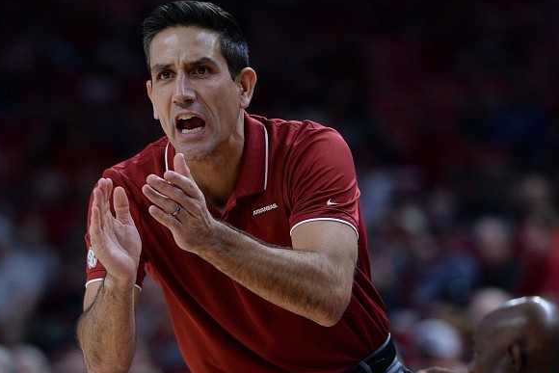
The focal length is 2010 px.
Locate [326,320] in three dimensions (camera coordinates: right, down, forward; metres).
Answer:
(0.16, 0.46, 6.91)

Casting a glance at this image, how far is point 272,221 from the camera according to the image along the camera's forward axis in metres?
7.72

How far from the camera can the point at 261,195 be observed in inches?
306

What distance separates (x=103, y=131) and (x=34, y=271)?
148 inches

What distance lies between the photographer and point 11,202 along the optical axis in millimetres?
20905

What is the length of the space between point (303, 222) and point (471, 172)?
1308 cm

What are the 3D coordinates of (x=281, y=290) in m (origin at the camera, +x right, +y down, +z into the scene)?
(0.01, 0.35, 6.69)

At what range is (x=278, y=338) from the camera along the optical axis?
7664 mm

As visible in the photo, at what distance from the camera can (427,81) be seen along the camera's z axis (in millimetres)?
23908

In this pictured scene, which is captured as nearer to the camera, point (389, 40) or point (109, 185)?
point (109, 185)

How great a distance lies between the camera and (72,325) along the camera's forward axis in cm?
1917

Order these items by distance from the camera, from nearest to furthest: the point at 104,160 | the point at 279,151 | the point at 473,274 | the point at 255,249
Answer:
the point at 255,249, the point at 279,151, the point at 473,274, the point at 104,160

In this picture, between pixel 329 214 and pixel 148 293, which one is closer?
pixel 329 214

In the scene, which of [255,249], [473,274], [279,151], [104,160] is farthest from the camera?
[104,160]

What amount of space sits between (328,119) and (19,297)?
209 inches

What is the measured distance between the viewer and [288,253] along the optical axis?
6.77m

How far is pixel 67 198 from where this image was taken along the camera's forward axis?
20827 millimetres

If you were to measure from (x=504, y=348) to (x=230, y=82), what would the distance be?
154cm

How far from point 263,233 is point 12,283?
1121 centimetres

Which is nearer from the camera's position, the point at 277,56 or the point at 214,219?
the point at 214,219

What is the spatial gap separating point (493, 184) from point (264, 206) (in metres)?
12.0

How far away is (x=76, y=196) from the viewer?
20827mm

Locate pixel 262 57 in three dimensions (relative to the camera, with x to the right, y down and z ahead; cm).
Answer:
(-21, -162, 2514)
